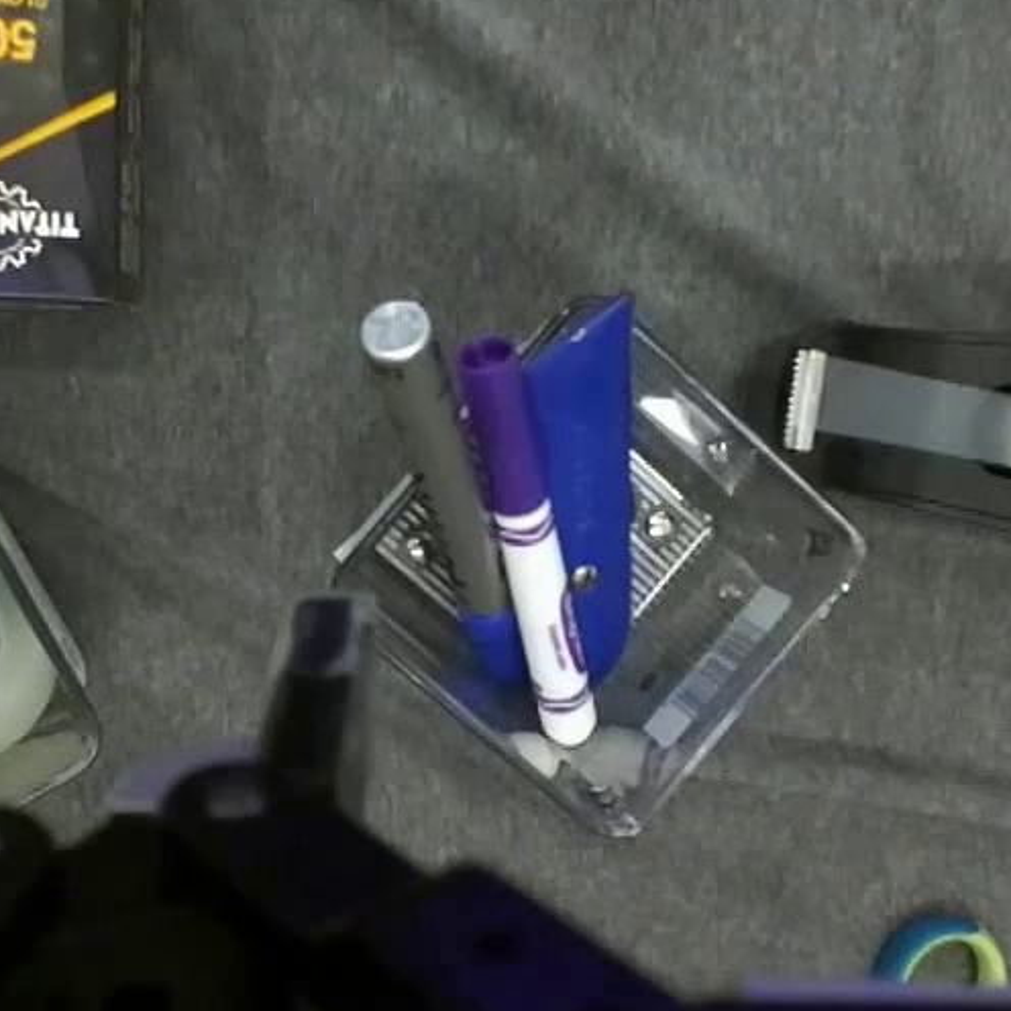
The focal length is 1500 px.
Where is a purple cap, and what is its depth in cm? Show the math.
Position in the image: (492, 371)
Edge pixels: (479, 338), (524, 512)
Span in the image = sqrt((524 - 479)^2 + (512 - 338)^2) = 180 px
True span ≈ 4.3 cm
Depth = focal length * true span / span in the image = 1500 * 4.3 / 180 = 35.8 cm
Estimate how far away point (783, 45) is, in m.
0.441
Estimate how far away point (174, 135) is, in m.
0.412
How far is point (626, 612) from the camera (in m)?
0.417
